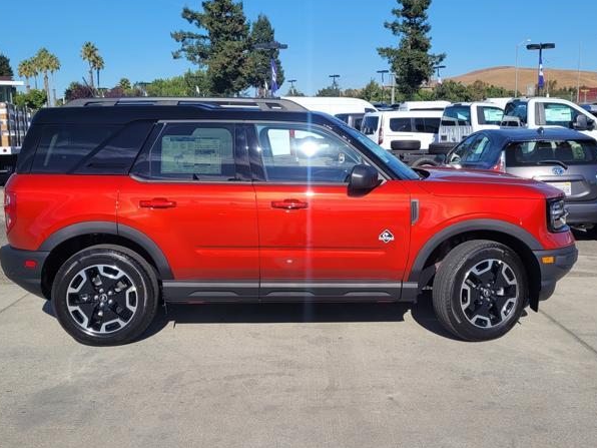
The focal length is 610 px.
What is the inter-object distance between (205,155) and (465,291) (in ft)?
7.42

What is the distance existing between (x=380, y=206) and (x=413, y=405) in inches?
58.3

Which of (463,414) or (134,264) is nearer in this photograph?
(463,414)

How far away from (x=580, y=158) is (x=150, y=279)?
6.07 meters

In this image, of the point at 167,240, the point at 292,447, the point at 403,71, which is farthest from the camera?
the point at 403,71

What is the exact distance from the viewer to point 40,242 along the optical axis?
4.66 metres

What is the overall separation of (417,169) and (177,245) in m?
2.35

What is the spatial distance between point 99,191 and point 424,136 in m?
15.7

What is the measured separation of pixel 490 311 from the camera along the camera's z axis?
4.80 metres

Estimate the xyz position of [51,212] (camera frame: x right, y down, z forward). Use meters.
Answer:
(-1.88, -0.08, 4.63)

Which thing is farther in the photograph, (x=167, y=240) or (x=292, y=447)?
(x=167, y=240)

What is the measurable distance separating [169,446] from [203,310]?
2358 mm

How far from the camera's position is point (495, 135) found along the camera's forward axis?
8500mm

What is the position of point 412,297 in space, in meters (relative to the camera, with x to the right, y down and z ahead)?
(0.89, 0.57, 4.80)

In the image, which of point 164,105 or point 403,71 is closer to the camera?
point 164,105

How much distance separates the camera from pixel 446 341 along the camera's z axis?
4.90m

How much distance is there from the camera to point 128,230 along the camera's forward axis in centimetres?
462

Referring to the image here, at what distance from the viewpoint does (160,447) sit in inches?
132

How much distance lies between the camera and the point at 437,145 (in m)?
12.4

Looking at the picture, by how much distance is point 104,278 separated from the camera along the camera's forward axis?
4673 millimetres

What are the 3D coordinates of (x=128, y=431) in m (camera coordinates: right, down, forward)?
(-0.97, 1.19, 3.52)

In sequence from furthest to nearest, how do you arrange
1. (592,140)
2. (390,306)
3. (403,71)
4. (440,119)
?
(403,71) > (440,119) > (592,140) > (390,306)

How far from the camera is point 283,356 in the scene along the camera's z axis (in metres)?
4.60
